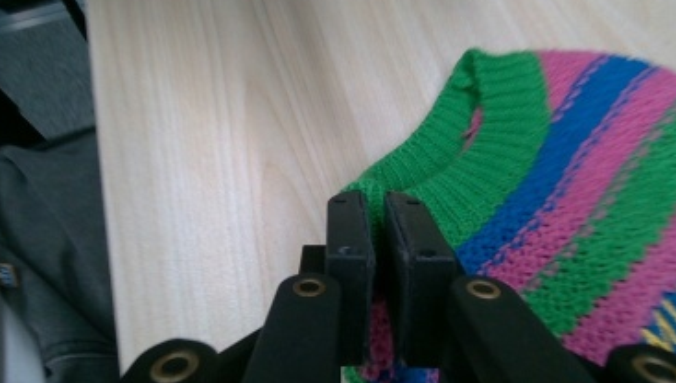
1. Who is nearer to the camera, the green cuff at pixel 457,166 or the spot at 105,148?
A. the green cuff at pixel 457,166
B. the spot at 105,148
A. the green cuff at pixel 457,166
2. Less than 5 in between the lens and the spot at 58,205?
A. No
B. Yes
A. No
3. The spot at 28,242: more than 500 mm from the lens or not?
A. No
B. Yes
A. No
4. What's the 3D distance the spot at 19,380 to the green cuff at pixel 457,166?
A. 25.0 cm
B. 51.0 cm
A. 25.0 cm
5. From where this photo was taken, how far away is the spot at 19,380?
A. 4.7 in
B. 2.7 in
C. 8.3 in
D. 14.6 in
C. 8.3 in
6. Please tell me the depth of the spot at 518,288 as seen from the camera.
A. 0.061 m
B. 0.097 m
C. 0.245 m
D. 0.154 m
B. 0.097 m
